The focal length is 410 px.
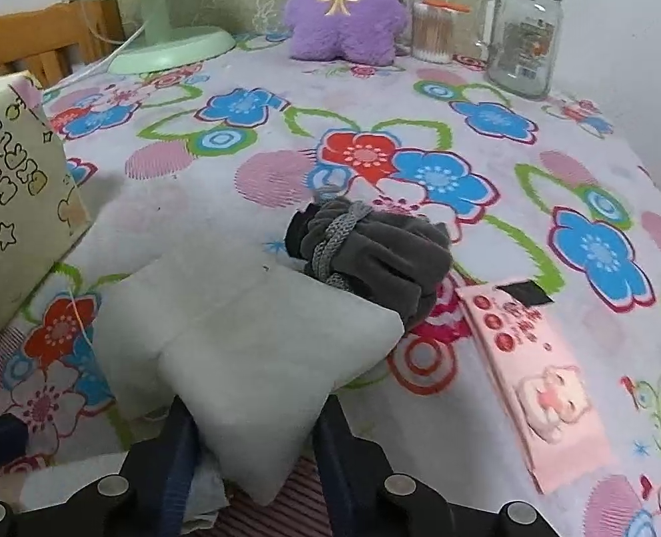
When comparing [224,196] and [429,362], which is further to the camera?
[224,196]

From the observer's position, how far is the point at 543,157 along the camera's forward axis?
28.8cm

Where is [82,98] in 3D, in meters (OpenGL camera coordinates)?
(-0.262, 0.197, -0.365)

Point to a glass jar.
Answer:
(526, 35)

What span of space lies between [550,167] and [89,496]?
1.086 ft

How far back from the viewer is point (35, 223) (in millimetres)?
156

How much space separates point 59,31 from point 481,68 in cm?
66.0

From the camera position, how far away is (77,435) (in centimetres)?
11.7

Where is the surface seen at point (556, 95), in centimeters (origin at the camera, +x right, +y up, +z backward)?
(29.0, 21.6, -42.5)

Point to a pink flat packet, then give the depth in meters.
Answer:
(545, 379), 0.138 meters

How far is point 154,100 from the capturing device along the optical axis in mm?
337

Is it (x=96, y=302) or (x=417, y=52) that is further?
(x=417, y=52)

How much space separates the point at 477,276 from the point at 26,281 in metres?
0.216

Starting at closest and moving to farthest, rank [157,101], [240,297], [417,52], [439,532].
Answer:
[439,532] → [240,297] → [157,101] → [417,52]

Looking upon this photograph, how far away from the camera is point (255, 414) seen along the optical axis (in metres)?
0.098

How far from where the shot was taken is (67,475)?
104 mm

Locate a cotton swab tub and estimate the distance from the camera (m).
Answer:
(435,31), 0.421 m

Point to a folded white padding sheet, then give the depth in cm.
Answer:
(259, 342), 11.4 cm

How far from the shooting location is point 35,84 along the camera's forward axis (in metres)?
0.138

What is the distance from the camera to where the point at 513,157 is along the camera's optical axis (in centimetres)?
27.9

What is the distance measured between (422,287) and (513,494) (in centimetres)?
8.1
